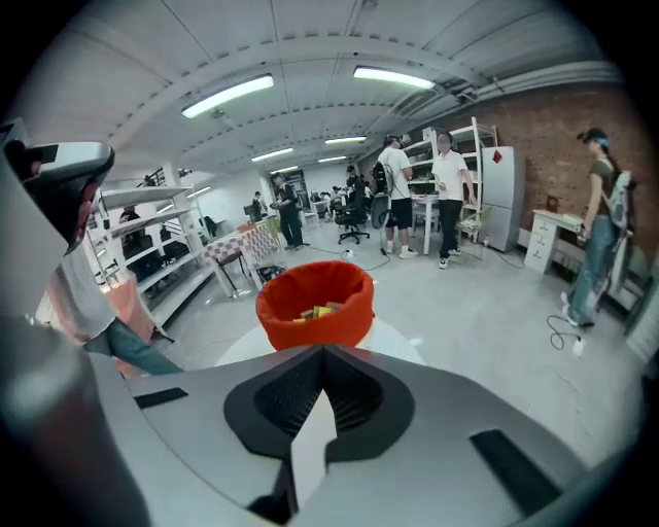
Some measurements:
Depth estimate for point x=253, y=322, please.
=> approximately 140.3 centimeters
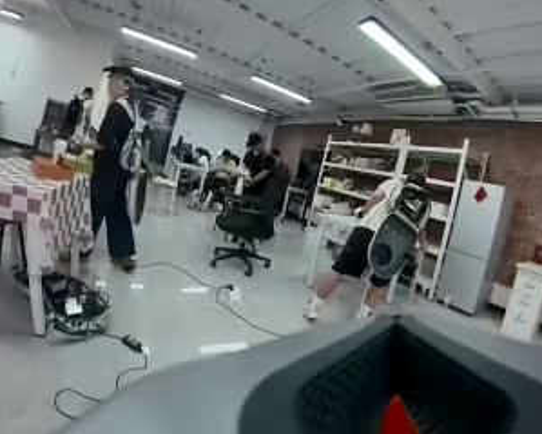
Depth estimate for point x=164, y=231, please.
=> approximately 358.2 centimeters
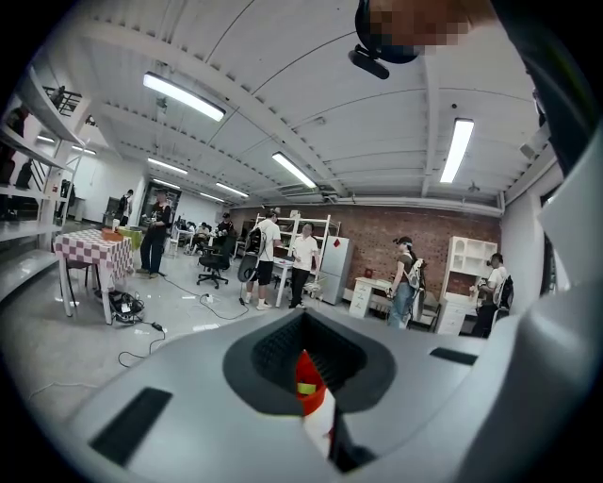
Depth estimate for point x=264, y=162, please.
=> approximately 302.0 centimeters
